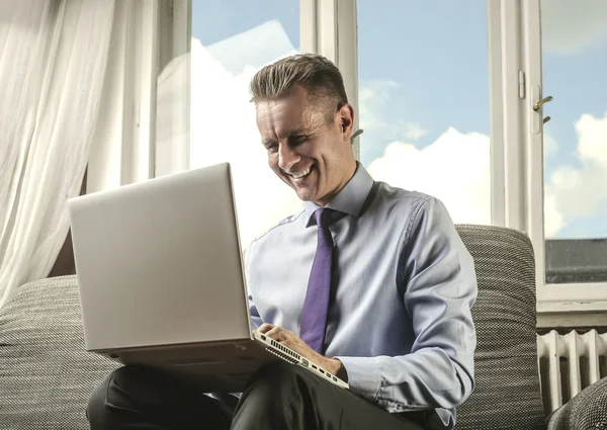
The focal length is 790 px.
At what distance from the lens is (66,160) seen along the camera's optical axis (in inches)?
96.8

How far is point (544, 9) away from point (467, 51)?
272 millimetres

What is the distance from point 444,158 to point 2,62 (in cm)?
140

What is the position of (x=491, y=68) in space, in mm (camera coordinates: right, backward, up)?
(601, -2525, 470)

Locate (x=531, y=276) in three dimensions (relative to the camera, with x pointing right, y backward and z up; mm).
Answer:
(543, -1878, -147)

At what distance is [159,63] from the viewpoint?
275 cm

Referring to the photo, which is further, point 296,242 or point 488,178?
point 488,178

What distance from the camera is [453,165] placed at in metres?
2.49

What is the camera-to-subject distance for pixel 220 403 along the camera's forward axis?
4.66ft

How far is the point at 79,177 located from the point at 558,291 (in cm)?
151

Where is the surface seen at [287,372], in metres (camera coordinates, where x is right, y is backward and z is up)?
(-0.02, -1.05, -0.21)

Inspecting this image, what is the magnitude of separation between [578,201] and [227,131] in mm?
1151

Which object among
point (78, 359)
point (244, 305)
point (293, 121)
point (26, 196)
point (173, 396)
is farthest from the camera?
point (26, 196)

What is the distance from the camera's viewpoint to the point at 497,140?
8.16 feet

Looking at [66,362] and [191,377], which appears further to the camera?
[66,362]

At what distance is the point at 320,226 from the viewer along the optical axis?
5.18 ft

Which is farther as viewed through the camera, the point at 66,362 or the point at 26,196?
the point at 26,196

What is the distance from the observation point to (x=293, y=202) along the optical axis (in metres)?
2.55

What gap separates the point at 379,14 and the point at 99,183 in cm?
109

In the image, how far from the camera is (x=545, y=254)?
7.96ft

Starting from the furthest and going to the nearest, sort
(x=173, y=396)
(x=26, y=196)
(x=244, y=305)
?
(x=26, y=196) > (x=173, y=396) > (x=244, y=305)

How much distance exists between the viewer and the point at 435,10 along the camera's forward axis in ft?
8.42

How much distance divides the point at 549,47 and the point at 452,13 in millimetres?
326
